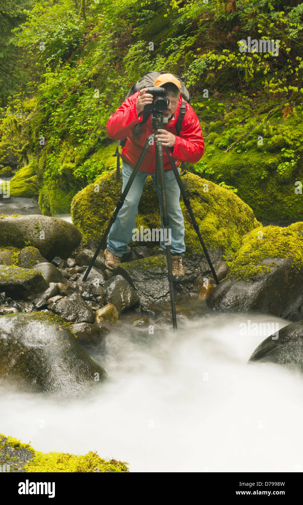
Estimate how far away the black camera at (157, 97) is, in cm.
334.8
